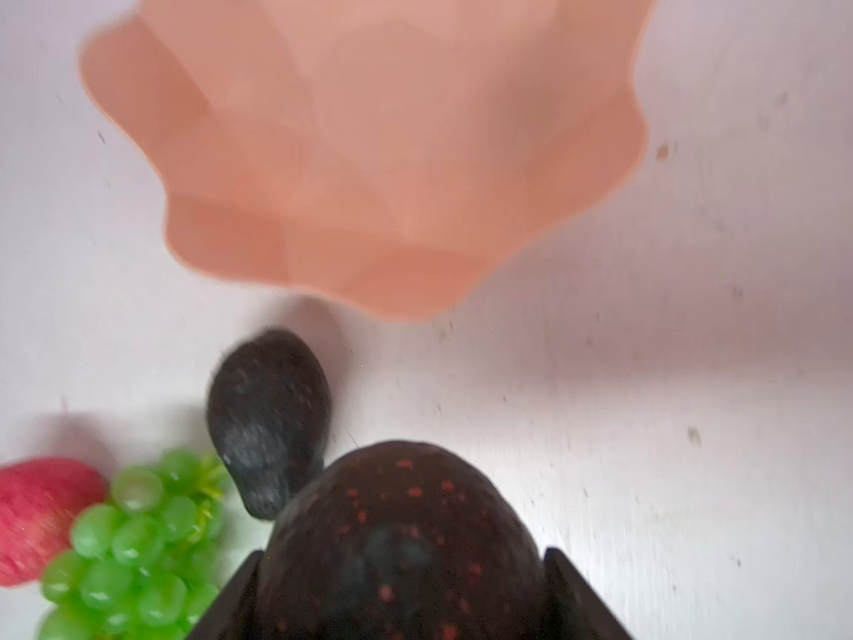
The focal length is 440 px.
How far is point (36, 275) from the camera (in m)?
0.264
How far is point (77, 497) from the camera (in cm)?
21.7
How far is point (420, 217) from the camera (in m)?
0.221
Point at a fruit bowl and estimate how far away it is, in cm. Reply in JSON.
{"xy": [373, 103], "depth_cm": 24.3}
